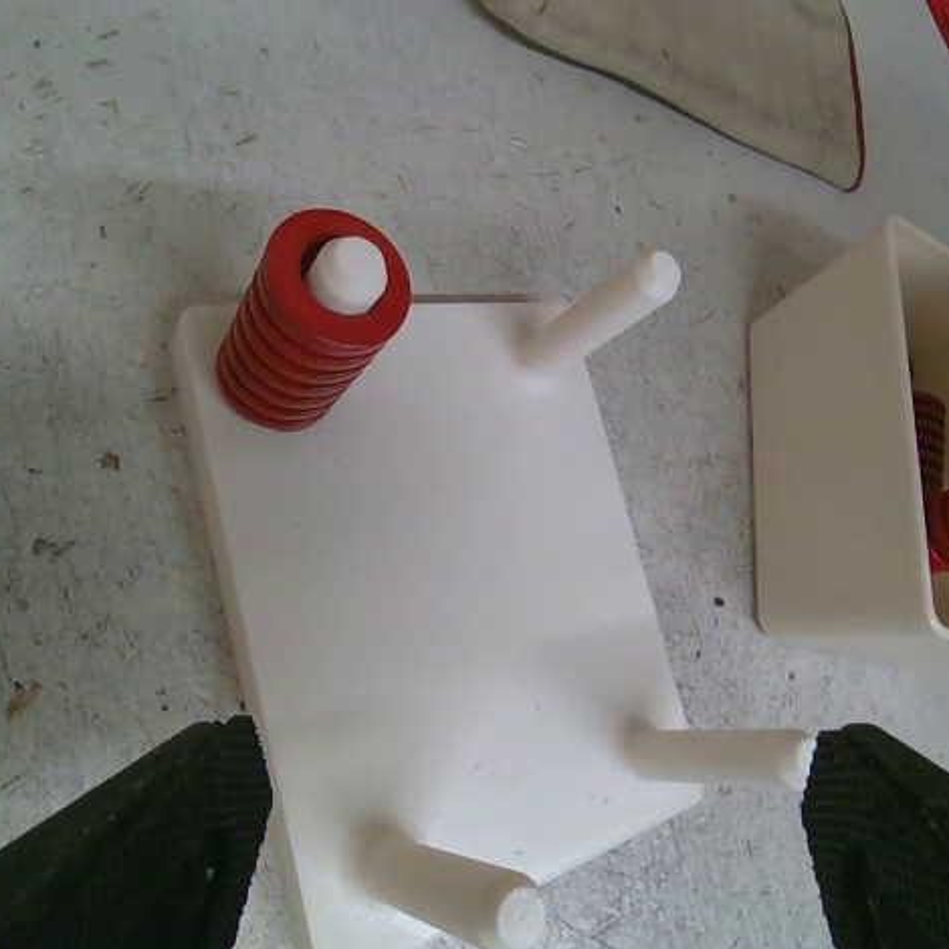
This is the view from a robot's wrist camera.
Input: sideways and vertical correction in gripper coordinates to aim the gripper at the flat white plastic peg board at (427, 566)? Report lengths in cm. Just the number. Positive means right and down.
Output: -3.1, 3.3
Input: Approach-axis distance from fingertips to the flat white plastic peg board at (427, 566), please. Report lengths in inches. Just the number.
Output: 4.1
